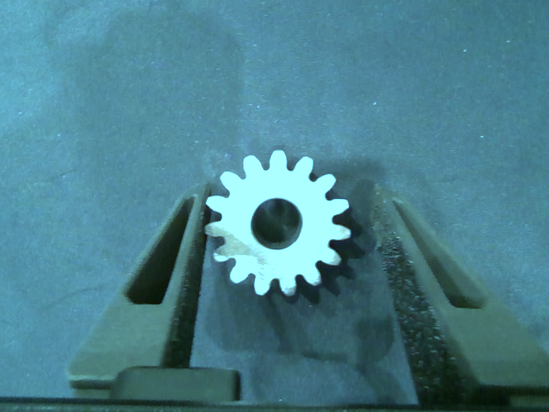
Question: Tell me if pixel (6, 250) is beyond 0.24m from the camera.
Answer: Nope

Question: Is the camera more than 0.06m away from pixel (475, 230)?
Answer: Yep

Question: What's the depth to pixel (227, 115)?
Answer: 0.134m

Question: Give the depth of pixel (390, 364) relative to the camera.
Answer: 0.138m

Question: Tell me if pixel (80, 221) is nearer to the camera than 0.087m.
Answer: Nope

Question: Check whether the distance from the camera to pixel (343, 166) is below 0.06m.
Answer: Nope

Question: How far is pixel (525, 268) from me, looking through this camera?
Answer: 0.138m

